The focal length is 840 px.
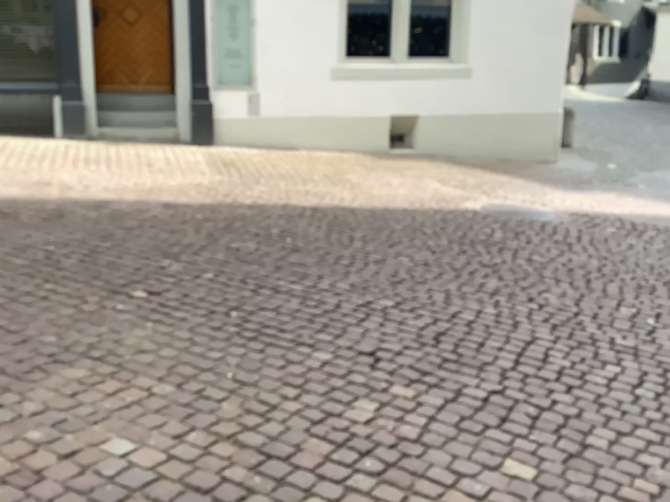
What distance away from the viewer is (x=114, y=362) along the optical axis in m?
3.47

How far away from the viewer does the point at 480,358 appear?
3994 mm

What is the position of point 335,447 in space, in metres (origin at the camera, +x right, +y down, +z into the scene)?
(0.00, 0.68, 2.95)

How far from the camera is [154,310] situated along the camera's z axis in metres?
4.19

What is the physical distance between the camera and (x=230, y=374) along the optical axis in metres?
3.47

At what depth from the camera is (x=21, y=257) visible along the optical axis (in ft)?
16.3

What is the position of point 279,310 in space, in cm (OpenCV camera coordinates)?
(-29, 31, 437)

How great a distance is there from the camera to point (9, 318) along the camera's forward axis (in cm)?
389

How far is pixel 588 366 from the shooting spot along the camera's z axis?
406 cm

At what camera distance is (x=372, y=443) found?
3006 mm

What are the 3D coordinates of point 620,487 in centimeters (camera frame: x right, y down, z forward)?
(98, 81, 291)

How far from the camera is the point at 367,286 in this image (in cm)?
497

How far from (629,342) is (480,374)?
1.15m
